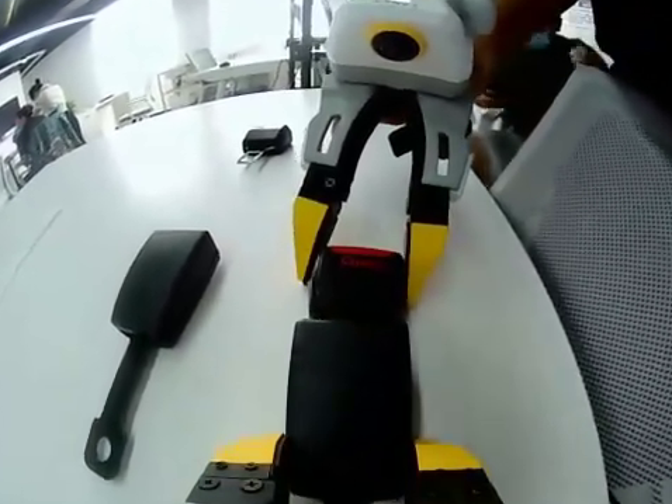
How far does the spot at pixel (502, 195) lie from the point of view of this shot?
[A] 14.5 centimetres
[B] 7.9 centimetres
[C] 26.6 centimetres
[C] 26.6 centimetres

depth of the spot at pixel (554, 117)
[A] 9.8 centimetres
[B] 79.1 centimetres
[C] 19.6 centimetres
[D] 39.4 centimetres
[C] 19.6 centimetres

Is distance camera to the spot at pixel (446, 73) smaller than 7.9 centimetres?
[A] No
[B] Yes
[A] No

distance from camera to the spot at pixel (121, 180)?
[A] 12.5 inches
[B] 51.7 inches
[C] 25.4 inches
[A] 12.5 inches

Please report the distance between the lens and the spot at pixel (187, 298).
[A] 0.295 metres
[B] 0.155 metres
[B] 0.155 metres

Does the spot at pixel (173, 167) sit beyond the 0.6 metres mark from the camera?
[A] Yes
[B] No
[B] No

